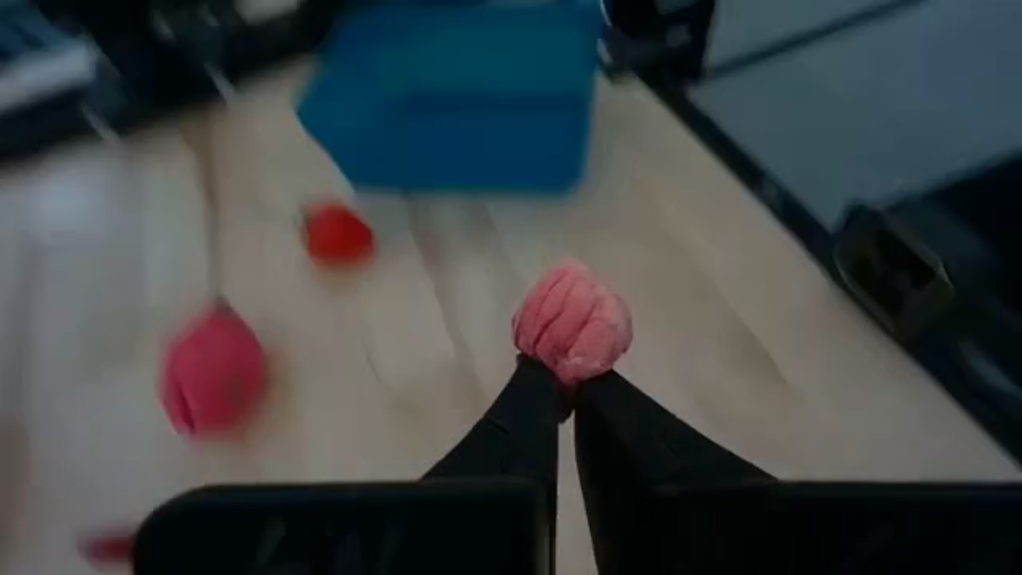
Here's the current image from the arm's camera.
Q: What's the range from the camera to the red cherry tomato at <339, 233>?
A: 12.6 inches
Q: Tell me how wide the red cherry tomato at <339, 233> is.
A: 1.6 inches
